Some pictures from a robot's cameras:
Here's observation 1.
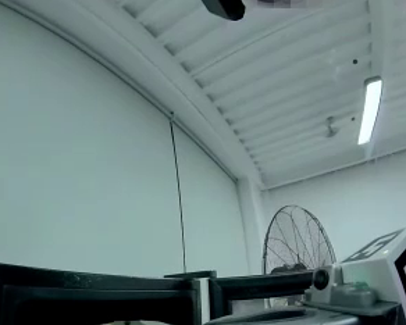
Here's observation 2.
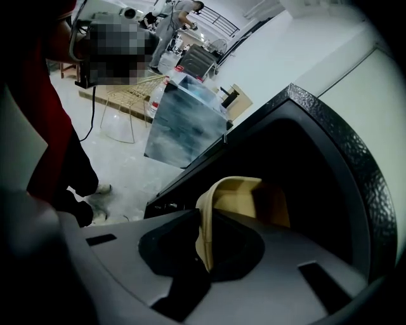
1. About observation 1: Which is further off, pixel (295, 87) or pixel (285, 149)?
pixel (285, 149)
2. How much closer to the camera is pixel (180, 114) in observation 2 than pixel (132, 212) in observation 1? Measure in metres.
0.50 m
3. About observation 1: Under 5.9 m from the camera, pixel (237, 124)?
yes
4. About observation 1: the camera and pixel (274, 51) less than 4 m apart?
yes
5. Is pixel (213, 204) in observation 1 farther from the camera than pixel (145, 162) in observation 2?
yes
